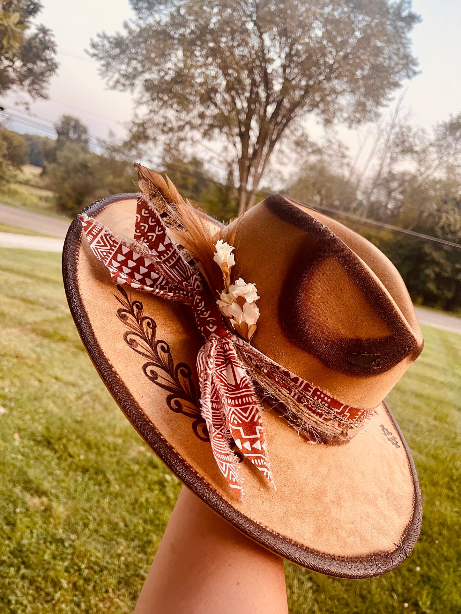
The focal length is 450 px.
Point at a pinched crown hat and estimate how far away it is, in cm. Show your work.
Position in the image: (256, 368)
Edges: (115, 196), (407, 555)
Size in pixels = √((407 - 115)² + (555 - 196)²) = 463 px
Actual size ≈ 36.0 cm
Depth = focal length · actual size / size in pixels = 450 · 36.0 / 463 = 35.0 cm
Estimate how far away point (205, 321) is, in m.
0.367
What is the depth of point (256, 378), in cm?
35.5
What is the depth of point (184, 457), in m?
0.301
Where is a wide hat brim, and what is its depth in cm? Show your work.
Position in the image: (308, 479)
Edges: (63, 270), (401, 562)
Size in pixels = √((401 - 63)² + (562 - 270)²) = 447 px
Actual size ≈ 34.4 cm
Depth = focal length · actual size / size in pixels = 450 · 34.4 / 447 = 34.6 cm
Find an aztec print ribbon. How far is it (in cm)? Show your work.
Position in the image: (218, 350)
Edges: (139, 198), (274, 486)
Size in pixels = √((274 - 139)² + (486 - 198)²) = 318 px
Actual size ≈ 25.0 cm
Depth = focal length · actual size / size in pixels = 450 · 25.0 / 318 = 35.4 cm
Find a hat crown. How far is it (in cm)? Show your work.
Position in the image: (326, 301)
Edges: (252, 209), (393, 384)
Size in pixels = √((393 - 252)² + (384 - 209)²) = 225 px
Actual size ≈ 17.1 cm
Depth = focal length · actual size / size in pixels = 450 · 17.1 / 225 = 34.2 cm
